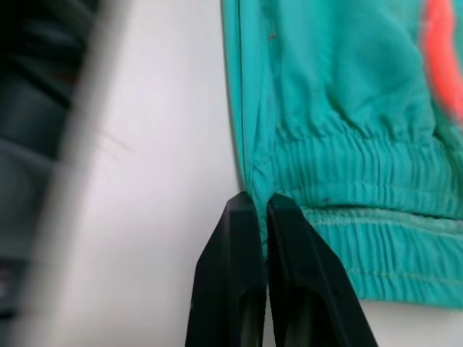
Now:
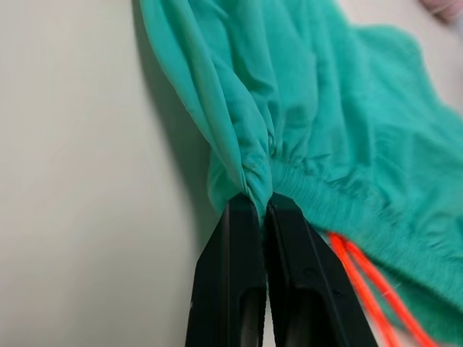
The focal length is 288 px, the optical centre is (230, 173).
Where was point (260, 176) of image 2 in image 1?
moved
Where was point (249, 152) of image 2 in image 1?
moved
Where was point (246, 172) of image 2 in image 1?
moved
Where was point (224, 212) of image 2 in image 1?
on the gripper
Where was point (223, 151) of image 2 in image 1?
moved
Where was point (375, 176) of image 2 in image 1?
out of view
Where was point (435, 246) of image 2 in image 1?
out of view
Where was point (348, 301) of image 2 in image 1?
on the gripper
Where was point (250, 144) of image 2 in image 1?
moved
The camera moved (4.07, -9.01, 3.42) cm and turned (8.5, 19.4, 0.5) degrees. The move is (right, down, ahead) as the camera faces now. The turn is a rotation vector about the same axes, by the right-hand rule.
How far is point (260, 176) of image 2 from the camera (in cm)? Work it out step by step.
In image 1: it moved, so can't triangulate
Depth ≈ 8.7 cm
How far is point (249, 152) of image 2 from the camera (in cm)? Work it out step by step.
In image 1: it moved, so can't triangulate
Depth ≈ 9.2 cm
